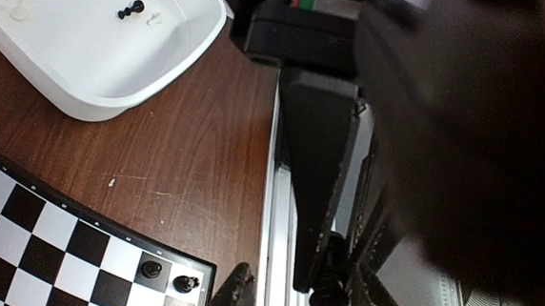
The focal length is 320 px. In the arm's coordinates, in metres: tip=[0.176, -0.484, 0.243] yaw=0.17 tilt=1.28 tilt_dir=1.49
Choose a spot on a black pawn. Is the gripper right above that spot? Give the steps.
Black pawn: at (151, 269)
Spot straight below the gripper: (304, 275)
Error right in the image ≈ 0.003 m
Error up in the image ≈ 0.036 m
Image right, in the arm's axes = (cos(yaw), sin(yaw)) = (cos(0.17), sin(0.17)) = (0.986, 0.169)
Image up, in the arm's axes = (-sin(yaw), cos(yaw)) = (-0.169, 0.986)
Move = error right × image right + error up × image up = 0.003 × (0.986, 0.169) + 0.036 × (-0.169, 0.986) = (-0.003, 0.036) m
New position = tip + move = (0.176, -0.484) + (-0.003, 0.036) = (0.173, -0.448) m
Length of the move = √((-0.003)² + 0.036²) = 0.036 m
Lined up (within 0.02 m)? 0.036 ≥ 0.02, so no
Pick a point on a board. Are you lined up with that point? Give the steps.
Board: at (64, 266)
Spot straight below the gripper: (304, 275)
Error right in the image ≈ -0.070 m
Error up in the image ≈ 0.012 m
Image right, in the arm's axes = (cos(yaw), sin(yaw)) = (cos(0.17), sin(0.17)) = (0.986, 0.169)
Image up, in the arm's axes = (-sin(yaw), cos(yaw)) = (-0.169, 0.986)
Move = error right × image right + error up × image up = -0.070 × (0.986, 0.169) + 0.012 × (-0.169, 0.986) = (-0.071, 0.000) m
New position = tip + move = (0.176, -0.484) + (-0.071, 0.000) = (0.105, -0.484) m
Length of the move = √((-0.071)² + 0.000²) = 0.071 m
Lined up (within 0.02 m)? 0.071 ≥ 0.02, so no
